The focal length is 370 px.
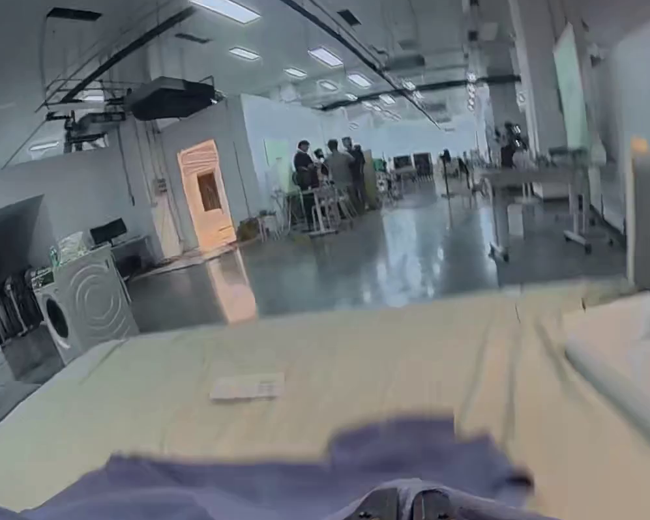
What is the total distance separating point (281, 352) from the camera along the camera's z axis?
0.823 meters

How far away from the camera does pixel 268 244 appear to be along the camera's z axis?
19.996 feet

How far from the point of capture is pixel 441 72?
21.040 feet

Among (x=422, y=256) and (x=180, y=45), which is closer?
(x=422, y=256)

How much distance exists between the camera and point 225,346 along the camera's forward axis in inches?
37.43

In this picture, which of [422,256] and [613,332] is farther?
[422,256]

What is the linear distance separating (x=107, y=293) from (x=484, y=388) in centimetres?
297.1

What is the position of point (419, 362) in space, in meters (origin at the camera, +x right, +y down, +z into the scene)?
(0.168, 0.182, 0.630)

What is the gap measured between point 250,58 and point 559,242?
21.770ft

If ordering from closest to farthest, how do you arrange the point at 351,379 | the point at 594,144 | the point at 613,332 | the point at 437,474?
the point at 437,474, the point at 613,332, the point at 351,379, the point at 594,144

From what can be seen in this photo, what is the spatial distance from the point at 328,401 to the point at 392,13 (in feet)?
25.476

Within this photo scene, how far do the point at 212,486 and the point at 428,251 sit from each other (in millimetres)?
3220

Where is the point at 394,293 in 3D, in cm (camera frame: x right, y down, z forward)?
(47.1, 22.6, 251.0)

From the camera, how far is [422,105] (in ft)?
21.140

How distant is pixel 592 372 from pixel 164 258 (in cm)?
802.6

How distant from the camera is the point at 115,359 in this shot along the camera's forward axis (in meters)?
1.128

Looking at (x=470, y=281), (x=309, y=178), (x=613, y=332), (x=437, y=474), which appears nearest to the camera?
(x=437, y=474)

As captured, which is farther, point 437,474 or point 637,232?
point 637,232

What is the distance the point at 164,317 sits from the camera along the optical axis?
3.570 m

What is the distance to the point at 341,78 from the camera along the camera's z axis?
6863 mm

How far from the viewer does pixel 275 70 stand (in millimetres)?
6973

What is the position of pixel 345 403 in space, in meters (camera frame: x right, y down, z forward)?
(0.028, 0.230, 0.567)

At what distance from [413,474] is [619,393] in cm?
32.2
